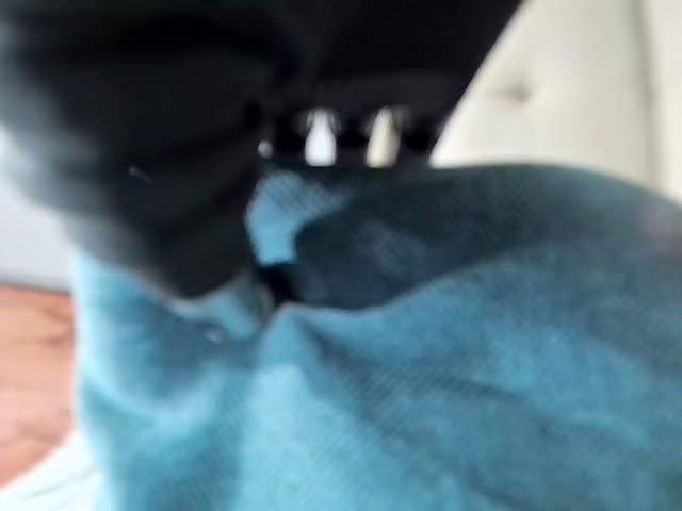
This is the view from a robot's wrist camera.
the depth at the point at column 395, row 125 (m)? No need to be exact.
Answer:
about 0.10 metres
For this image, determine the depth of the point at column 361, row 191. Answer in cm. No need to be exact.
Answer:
about 10 centimetres
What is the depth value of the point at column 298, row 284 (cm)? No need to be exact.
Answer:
about 10 centimetres
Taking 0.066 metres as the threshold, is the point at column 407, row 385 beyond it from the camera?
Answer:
yes
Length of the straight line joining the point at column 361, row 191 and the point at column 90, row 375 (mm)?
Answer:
about 97 millimetres
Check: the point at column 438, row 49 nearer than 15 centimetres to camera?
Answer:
yes
